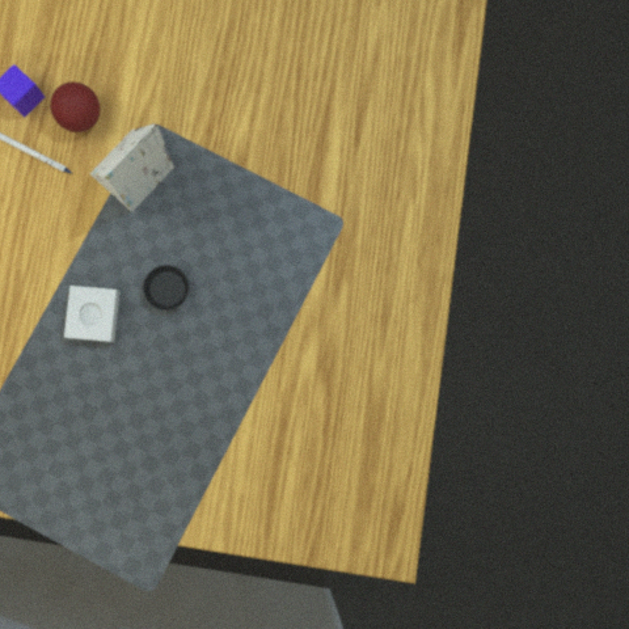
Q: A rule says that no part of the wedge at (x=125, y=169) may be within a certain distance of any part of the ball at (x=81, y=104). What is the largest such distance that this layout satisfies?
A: 1.3 in
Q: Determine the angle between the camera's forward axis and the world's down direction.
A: 8 degrees
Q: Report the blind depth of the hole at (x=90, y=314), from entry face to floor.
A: 0.2 in
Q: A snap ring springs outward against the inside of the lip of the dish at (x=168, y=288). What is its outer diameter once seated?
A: 2.0 in
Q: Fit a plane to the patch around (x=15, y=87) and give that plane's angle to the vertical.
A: 90 degrees
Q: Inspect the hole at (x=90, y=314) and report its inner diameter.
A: 1.1 in
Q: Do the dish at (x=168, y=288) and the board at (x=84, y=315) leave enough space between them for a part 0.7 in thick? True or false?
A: true
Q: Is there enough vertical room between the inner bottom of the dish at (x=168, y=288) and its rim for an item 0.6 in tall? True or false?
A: false
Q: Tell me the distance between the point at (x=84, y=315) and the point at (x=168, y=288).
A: 4.0 in
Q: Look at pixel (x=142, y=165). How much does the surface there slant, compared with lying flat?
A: 90 degrees
